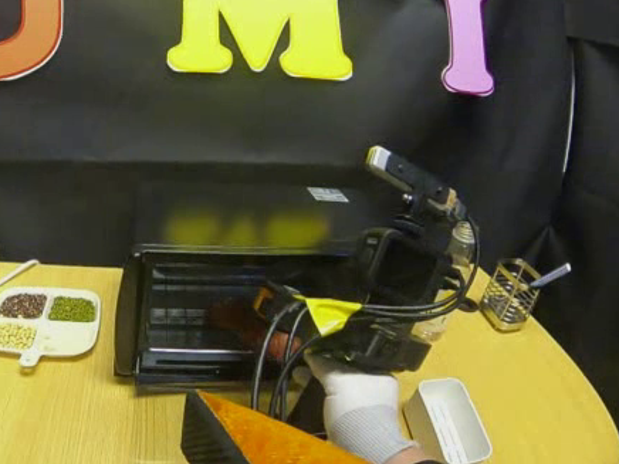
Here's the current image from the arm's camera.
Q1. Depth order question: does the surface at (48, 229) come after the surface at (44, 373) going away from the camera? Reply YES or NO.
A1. YES

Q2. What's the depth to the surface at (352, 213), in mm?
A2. Estimated at 554 mm.

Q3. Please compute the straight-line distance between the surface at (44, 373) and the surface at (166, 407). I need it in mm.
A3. 146 mm or so.

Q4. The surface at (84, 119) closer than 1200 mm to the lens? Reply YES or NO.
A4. YES

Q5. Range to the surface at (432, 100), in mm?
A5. That's 855 mm.

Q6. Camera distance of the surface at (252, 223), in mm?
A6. About 477 mm from the camera.

